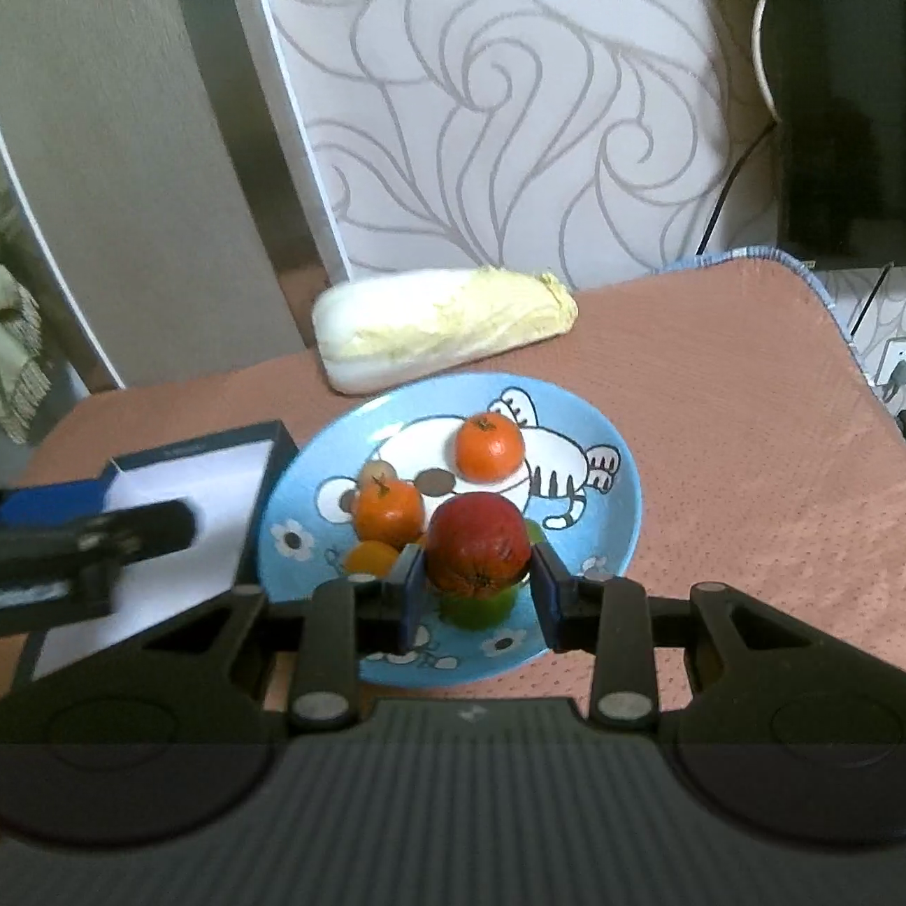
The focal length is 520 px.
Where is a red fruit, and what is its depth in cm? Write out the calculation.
Location: (479, 550)
Opposite edges: (478, 492), (478, 598)
Size in pixels = 598 - 492 = 106 px
Real size ≈ 2.9 cm
Distance from the camera = focal length * real size / size in pixels = 520 * 2.9 / 106 = 14.2 cm
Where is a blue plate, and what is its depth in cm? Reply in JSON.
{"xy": [577, 484], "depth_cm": 28.4}
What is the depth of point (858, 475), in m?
0.250
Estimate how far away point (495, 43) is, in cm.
38.6
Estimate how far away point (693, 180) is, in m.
0.474
